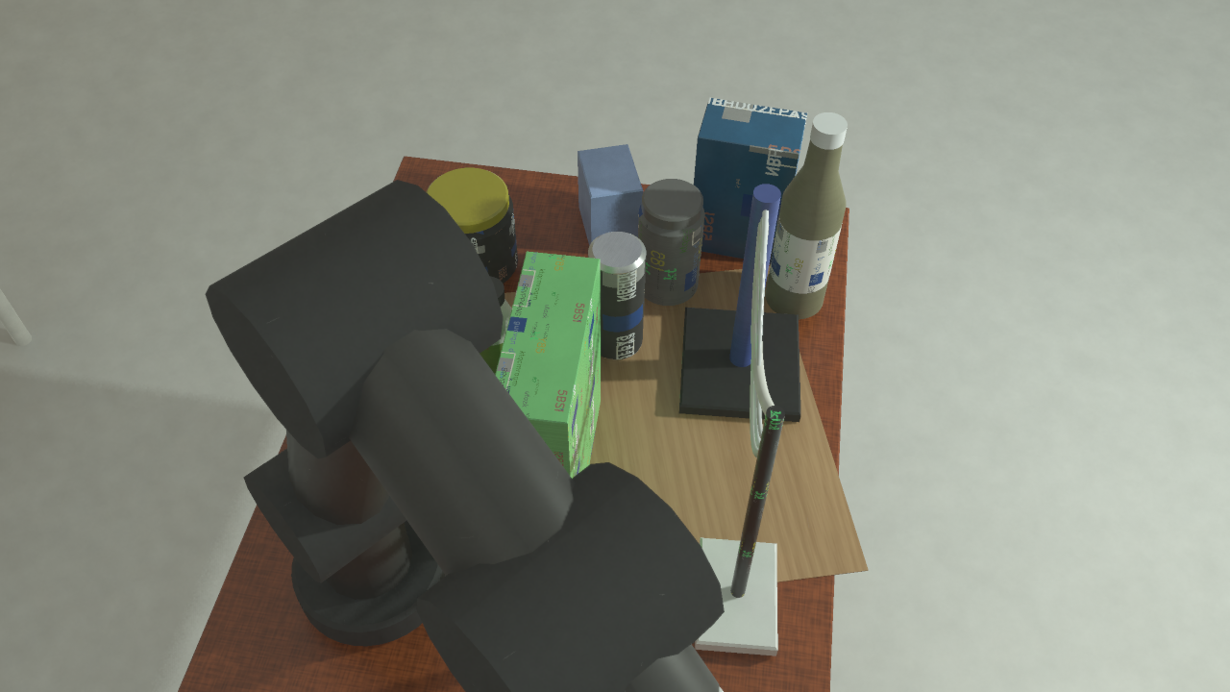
Operator: How much deeper does the jar located at [671, 239] sit in the image than the spot at pixel [556, 429]? Report lengths in millimetres.
Robot: 242 millimeters.
Operator: hey which is further back, the spot at pixel [267, 93] or the spot at pixel [513, 257]
Robot: The spot at pixel [267, 93].
Operator: I'd like the distance from the camera to the bottle located at [809, 224]. Report lengths in millimetres.
Robot: 1008 millimeters.
Operator: Find the distance between the box located at [741, 164] and the bottle located at [809, 224]. Report lengths in millimetres.
Robot: 104 millimeters.
